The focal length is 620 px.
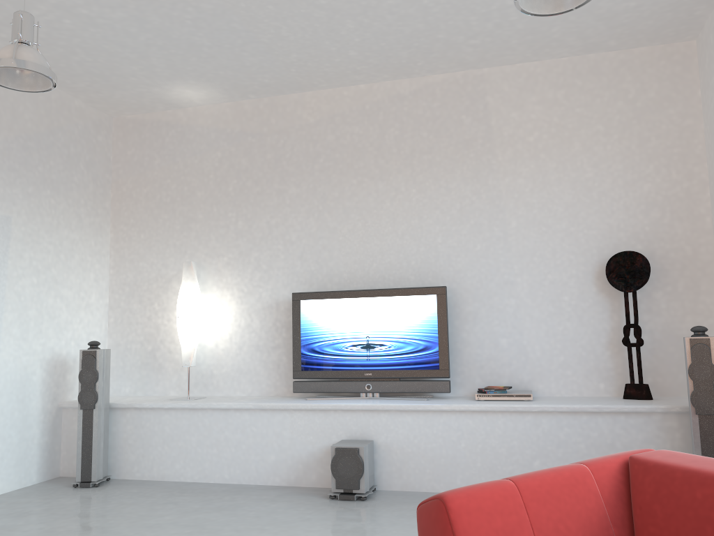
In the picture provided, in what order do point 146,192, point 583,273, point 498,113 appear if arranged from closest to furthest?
point 583,273
point 498,113
point 146,192

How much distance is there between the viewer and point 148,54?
16.6ft

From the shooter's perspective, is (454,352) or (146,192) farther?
(146,192)

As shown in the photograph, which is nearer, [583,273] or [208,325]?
[583,273]

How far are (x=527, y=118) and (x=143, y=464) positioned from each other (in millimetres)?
4421

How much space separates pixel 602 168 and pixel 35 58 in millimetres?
4206

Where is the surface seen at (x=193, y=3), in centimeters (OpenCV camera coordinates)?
(-114, -185, 433)

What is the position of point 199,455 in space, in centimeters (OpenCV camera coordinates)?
(-131, 156, 514)

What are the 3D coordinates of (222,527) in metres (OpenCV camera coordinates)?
(-0.84, 1.62, 3.86)

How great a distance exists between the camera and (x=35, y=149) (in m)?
5.40

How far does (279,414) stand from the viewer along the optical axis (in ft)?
16.4

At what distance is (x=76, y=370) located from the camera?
18.8 feet

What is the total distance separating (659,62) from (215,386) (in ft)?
15.8

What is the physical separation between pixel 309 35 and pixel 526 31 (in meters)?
1.70

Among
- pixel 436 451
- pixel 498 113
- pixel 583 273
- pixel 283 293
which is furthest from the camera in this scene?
pixel 283 293

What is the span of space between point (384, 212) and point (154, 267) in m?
2.38

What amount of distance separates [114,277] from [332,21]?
339 centimetres

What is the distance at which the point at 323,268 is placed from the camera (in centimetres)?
567

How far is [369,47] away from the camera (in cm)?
502

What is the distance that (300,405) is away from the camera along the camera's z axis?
4912mm

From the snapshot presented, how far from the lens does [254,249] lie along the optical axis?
5867 millimetres

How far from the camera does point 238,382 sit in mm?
5771

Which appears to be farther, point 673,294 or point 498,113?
point 498,113
